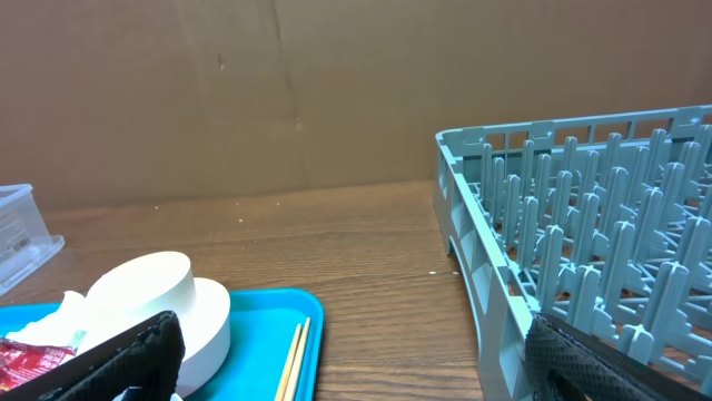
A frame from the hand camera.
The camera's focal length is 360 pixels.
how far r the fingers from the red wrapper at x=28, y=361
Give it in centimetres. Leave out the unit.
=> 37.6
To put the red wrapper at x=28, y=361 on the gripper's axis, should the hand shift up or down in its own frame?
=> down
